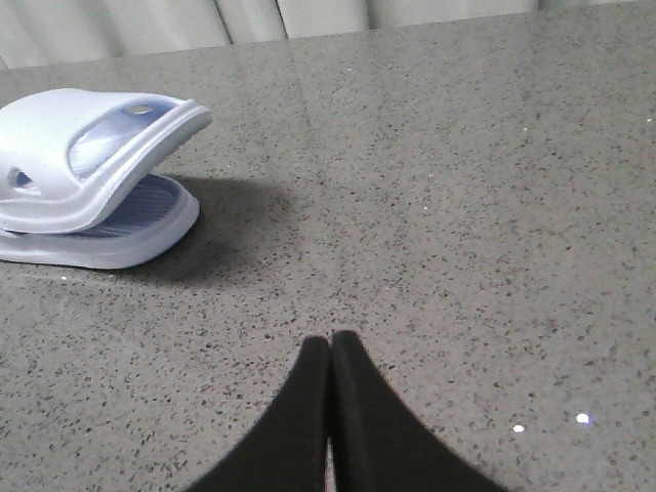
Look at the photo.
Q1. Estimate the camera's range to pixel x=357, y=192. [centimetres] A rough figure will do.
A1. The depth is 34 centimetres.

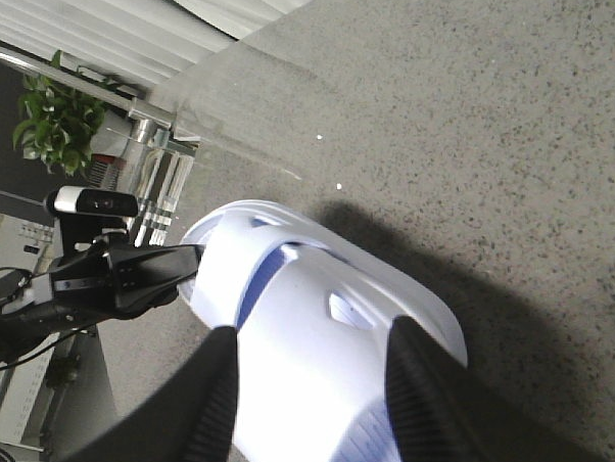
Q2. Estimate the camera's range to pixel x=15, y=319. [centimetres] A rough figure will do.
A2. The depth is 43 centimetres.

